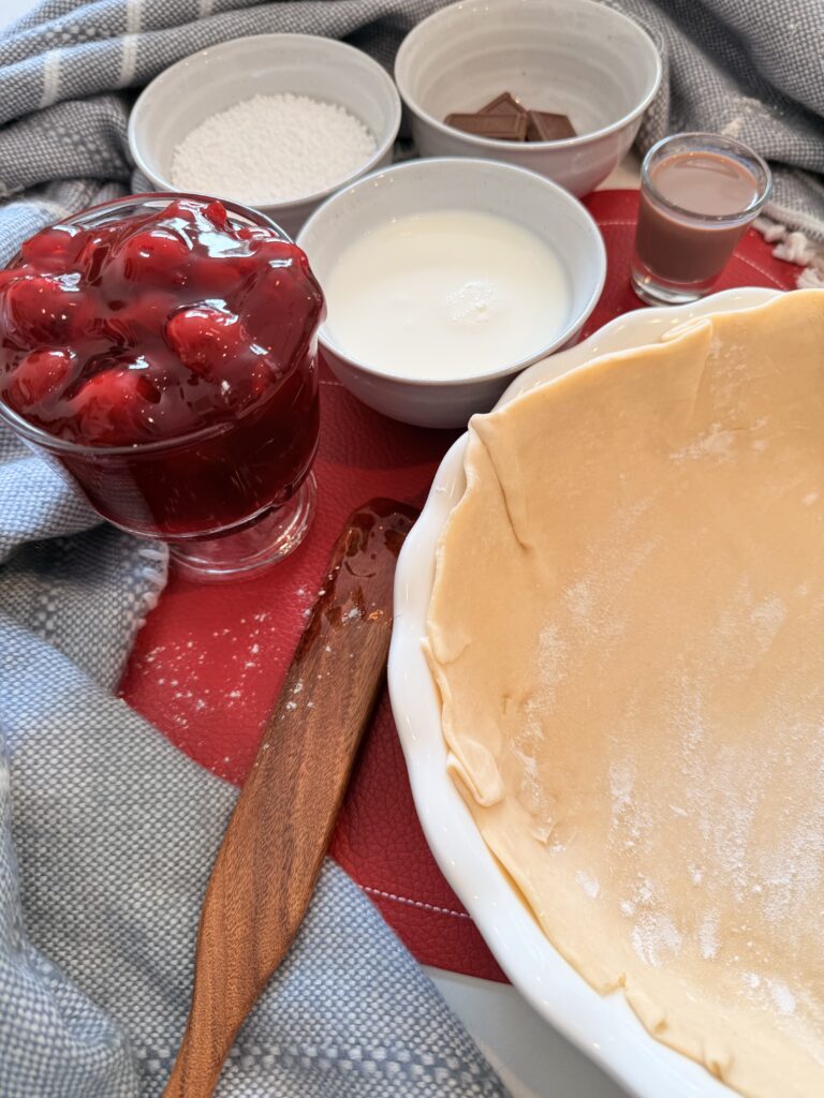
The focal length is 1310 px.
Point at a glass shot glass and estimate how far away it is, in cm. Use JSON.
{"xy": [692, 214], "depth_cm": 49.7}
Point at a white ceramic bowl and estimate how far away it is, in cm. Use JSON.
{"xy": [454, 195], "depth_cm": 51.9}
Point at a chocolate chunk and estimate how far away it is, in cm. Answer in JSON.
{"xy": [490, 125], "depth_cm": 54.7}
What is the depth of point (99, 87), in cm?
54.9
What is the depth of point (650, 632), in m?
0.44
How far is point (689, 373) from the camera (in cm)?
43.3
